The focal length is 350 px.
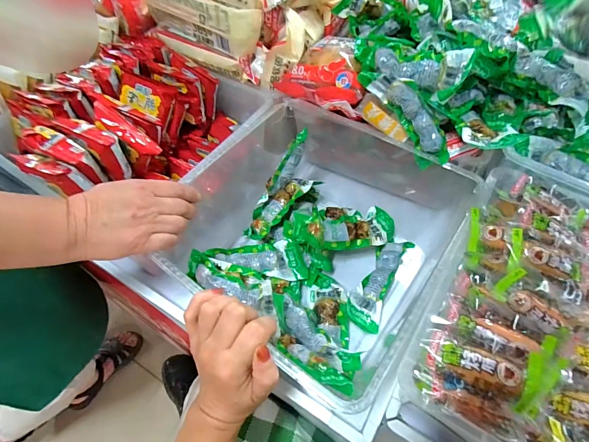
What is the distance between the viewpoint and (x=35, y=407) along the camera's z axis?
23.60 inches

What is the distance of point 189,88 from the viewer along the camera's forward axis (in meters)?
0.50

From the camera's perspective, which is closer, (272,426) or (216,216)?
(272,426)

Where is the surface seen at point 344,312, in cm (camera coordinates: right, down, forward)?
(6.4, 11.5, 43.5)

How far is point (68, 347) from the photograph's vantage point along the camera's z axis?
0.63 m

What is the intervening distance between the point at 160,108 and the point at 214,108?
0.303ft

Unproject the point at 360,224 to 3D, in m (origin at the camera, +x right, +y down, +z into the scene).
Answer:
(0.091, 0.006, 0.478)

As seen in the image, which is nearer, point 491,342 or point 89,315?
point 491,342

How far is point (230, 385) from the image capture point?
0.28m

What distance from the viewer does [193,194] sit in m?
0.39

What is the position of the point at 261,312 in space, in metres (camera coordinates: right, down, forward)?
(-0.041, 0.115, 0.433)

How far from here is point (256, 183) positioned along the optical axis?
0.56 m

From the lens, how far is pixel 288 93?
1.683 ft

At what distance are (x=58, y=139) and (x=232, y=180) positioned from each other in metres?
0.23

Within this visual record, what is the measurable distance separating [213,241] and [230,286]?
0.419ft

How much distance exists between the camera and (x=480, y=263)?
35.7 cm

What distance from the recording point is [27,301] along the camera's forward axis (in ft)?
1.84

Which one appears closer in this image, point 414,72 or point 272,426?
point 414,72

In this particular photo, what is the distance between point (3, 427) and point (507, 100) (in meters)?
1.18

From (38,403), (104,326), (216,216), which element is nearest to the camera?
(216,216)

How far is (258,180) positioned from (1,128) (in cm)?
36.8

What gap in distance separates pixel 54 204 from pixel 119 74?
0.874 ft

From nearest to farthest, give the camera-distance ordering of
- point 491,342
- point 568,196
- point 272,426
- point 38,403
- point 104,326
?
1. point 491,342
2. point 568,196
3. point 272,426
4. point 38,403
5. point 104,326
